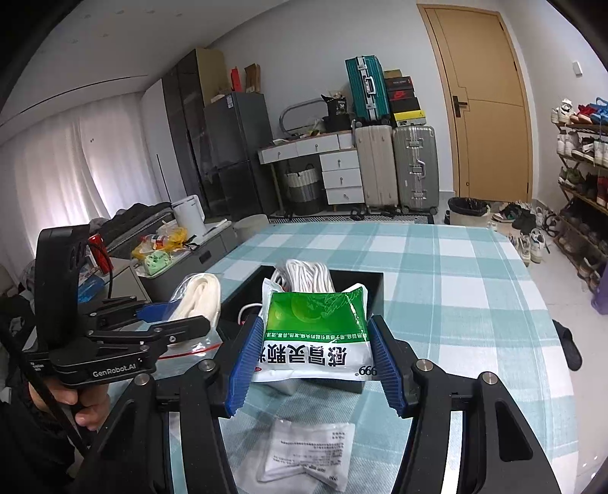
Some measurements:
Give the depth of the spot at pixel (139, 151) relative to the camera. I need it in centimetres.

249.3 cm or so.

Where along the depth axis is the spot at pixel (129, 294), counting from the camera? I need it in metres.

Close to 0.636 m.

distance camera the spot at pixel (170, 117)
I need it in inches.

The camera is 86.0 in from the spot at pixel (170, 117).

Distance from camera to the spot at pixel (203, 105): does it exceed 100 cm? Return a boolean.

true

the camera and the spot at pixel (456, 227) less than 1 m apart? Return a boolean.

true

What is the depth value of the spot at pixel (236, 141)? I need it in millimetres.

Approximately 2073 mm.

